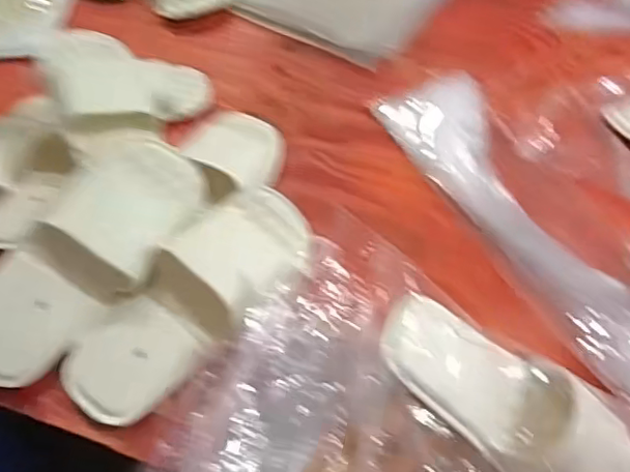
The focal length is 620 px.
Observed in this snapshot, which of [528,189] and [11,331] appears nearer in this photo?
[11,331]

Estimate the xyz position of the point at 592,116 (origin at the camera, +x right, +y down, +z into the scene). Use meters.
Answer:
(0.331, -0.143, 0.723)

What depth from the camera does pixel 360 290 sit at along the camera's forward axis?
502 millimetres

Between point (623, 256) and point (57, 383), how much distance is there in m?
0.572

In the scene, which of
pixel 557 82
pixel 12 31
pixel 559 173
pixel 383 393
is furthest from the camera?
pixel 12 31

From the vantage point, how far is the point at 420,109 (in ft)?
2.346

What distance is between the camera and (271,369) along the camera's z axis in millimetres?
477

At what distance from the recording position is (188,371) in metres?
0.573

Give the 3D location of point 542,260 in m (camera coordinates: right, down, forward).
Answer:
(0.239, 0.026, 0.638)

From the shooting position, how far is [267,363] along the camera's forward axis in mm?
477

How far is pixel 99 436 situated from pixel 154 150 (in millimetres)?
278

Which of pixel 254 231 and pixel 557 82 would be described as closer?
pixel 254 231

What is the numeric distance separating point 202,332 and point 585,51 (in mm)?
632

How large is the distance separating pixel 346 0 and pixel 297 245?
381 mm

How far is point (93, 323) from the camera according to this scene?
59.4 cm

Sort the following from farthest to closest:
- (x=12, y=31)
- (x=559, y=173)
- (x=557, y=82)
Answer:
(x=12, y=31)
(x=557, y=82)
(x=559, y=173)

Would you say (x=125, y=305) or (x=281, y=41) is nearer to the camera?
(x=125, y=305)

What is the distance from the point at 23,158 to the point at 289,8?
1.273 ft

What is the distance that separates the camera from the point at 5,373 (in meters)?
0.569

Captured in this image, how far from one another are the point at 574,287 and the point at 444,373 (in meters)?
0.205

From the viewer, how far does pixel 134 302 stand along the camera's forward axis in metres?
0.597

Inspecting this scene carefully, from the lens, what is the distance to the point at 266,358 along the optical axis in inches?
18.80

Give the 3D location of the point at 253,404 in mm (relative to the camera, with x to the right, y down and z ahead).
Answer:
(-46, 126, 466)
